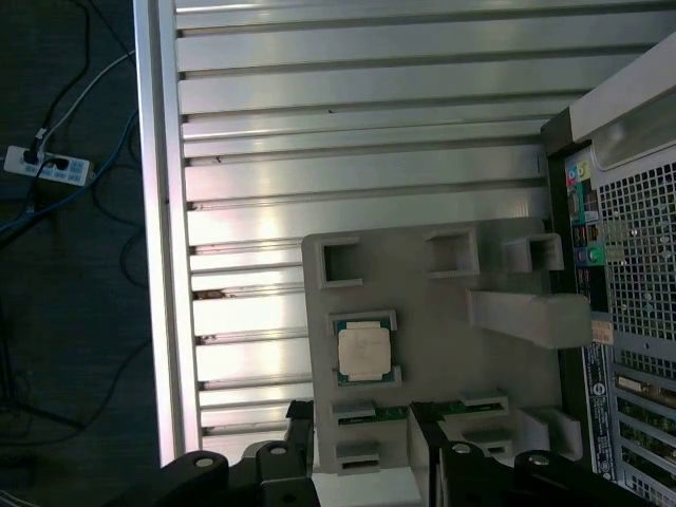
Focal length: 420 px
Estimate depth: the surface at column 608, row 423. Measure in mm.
355 mm
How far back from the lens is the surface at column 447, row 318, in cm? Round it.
37 cm
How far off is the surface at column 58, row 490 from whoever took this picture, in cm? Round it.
116 cm
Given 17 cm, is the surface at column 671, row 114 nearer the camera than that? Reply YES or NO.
NO
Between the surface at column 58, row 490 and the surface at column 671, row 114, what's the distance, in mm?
1536 mm
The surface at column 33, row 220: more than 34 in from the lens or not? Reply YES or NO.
YES
